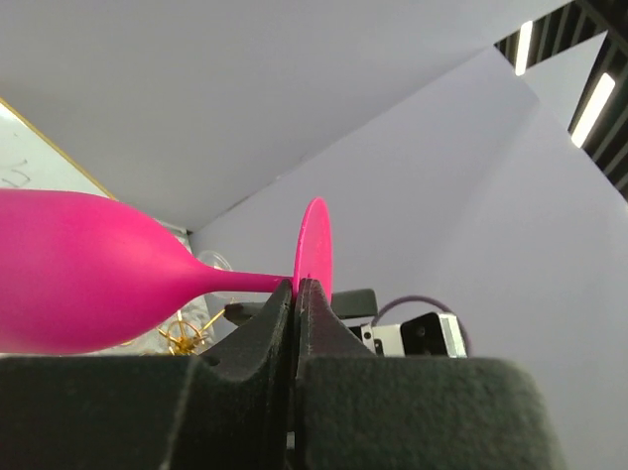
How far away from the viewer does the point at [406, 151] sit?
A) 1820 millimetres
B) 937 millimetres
B
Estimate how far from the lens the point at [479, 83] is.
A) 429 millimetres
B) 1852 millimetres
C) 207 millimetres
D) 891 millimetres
D
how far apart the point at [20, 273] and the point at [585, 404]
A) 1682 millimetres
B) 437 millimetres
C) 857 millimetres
C
